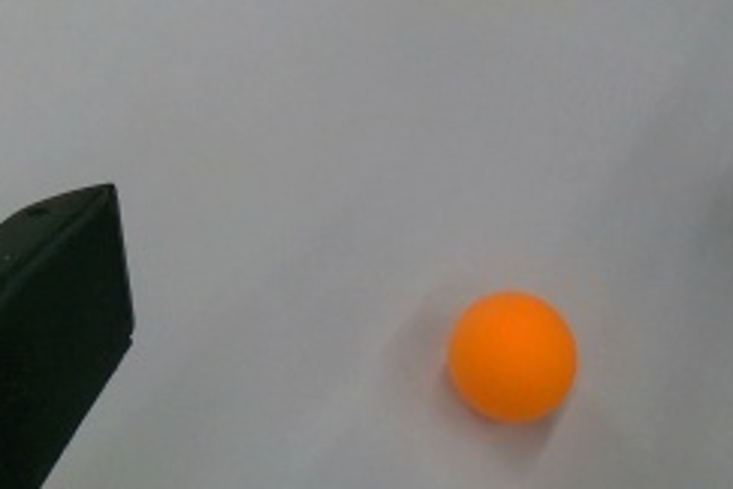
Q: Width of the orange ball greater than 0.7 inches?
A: Yes.
